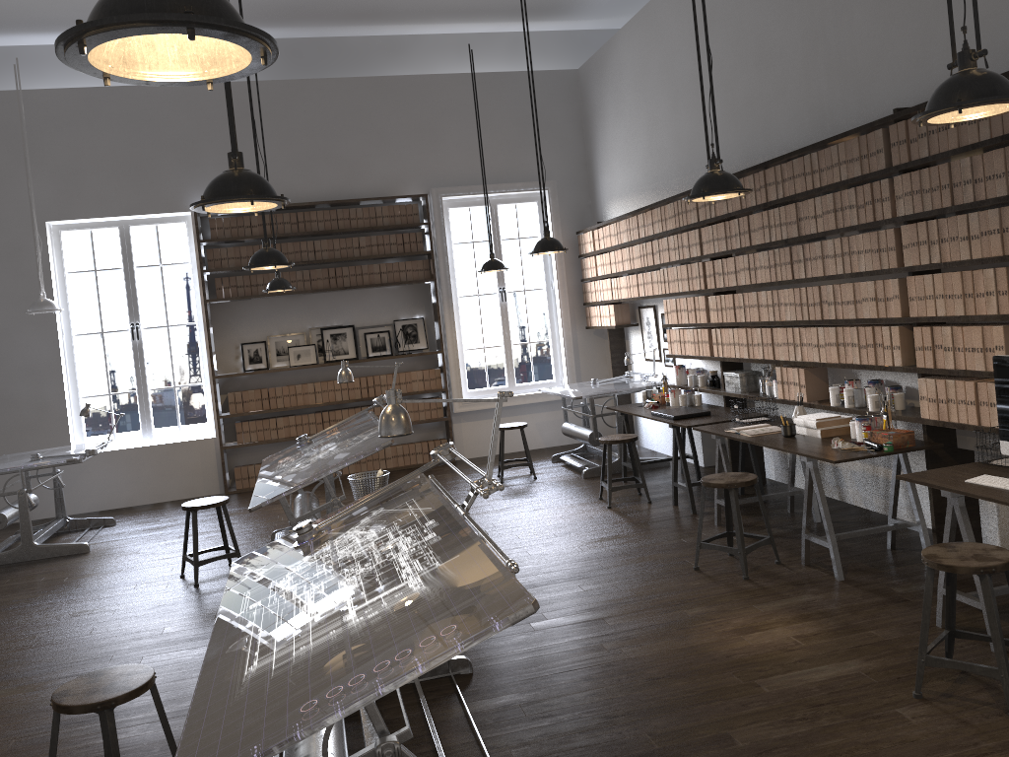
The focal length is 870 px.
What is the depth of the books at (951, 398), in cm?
457.1
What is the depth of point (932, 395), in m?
4.68
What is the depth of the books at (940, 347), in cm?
463.5
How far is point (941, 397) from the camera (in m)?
4.61
